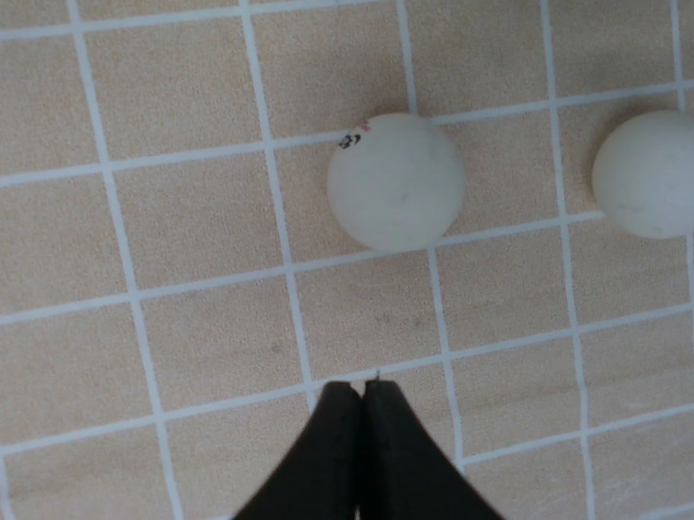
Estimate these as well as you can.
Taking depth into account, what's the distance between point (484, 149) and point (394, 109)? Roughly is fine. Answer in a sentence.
The vector from point (484, 149) to point (394, 109) has a length of 3cm.

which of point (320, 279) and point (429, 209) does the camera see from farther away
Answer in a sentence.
Seen from the camera, of point (320, 279) and point (429, 209) the further one is point (320, 279).

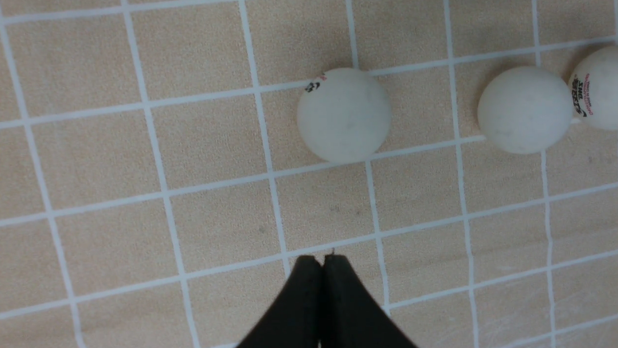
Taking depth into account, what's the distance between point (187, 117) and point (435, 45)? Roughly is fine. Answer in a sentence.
The vector from point (187, 117) to point (435, 45) has a length of 12cm.

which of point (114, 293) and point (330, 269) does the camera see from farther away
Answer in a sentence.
Seen from the camera, of point (114, 293) and point (330, 269) the further one is point (114, 293).

